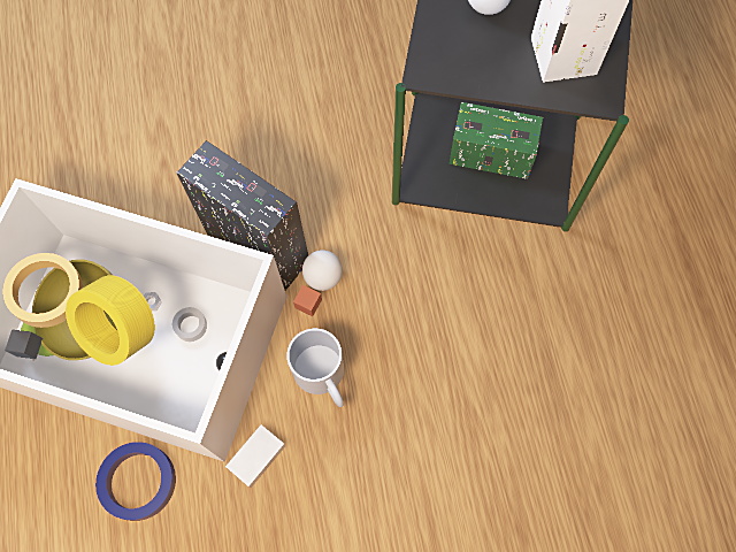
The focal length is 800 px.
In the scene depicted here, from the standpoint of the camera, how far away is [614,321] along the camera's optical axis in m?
1.207

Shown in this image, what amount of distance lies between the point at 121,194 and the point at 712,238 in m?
0.936

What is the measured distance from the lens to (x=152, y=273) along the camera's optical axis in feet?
4.071

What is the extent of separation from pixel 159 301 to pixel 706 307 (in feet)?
2.708

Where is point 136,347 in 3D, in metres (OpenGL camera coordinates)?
(-0.296, -0.092, -1.027)

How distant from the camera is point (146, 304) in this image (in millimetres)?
1030

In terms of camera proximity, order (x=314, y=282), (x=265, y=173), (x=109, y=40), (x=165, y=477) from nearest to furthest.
1. (x=165, y=477)
2. (x=314, y=282)
3. (x=265, y=173)
4. (x=109, y=40)

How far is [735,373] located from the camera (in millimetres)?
1178

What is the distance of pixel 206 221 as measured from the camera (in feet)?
3.893

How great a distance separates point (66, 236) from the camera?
1.264 meters

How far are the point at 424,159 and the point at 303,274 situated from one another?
0.929 feet

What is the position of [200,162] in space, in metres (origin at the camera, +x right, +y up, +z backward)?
(-0.223, 0.151, -1.070)

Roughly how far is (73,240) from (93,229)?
0.098 meters

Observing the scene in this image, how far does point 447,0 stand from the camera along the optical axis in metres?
1.025

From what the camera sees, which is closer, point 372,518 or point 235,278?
point 372,518

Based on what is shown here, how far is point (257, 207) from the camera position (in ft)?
3.433

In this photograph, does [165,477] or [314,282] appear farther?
[314,282]

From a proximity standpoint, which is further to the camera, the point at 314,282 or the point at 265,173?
the point at 265,173

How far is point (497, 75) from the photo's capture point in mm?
985

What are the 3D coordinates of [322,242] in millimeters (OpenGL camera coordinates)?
(-71, 53, -1259)

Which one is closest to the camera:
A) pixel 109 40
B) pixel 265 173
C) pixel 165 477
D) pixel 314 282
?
pixel 165 477

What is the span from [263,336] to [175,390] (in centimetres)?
15.7

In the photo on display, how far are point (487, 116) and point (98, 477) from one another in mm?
774
